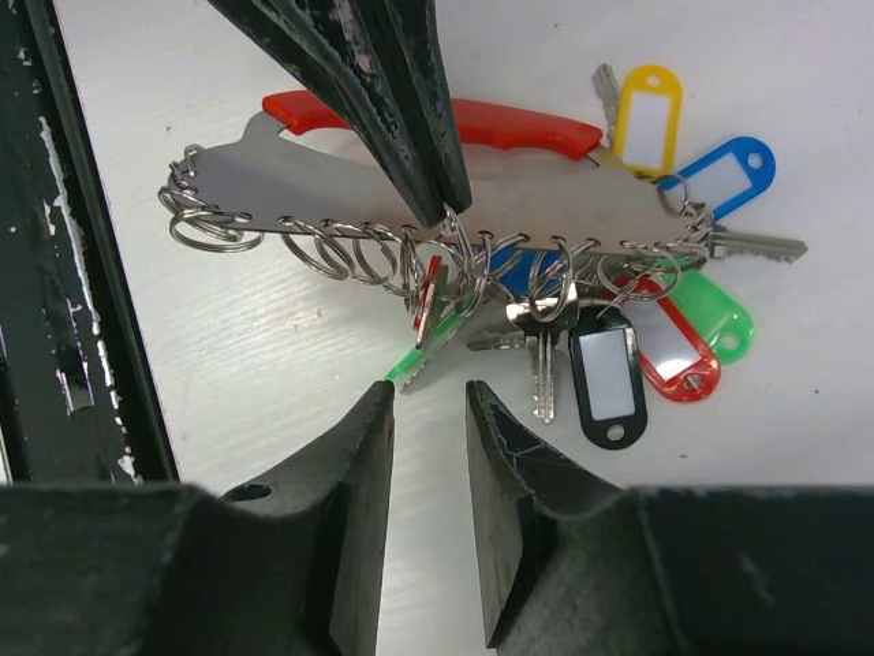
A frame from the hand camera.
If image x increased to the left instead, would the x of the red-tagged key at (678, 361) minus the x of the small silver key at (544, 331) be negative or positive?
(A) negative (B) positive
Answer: A
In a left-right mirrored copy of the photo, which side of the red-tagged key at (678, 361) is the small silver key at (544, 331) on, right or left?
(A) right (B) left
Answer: A
